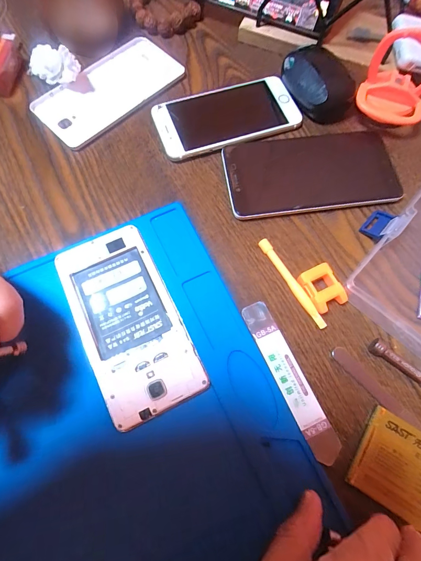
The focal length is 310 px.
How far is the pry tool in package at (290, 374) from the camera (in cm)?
22.7
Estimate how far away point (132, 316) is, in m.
0.230
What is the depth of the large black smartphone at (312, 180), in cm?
28.0
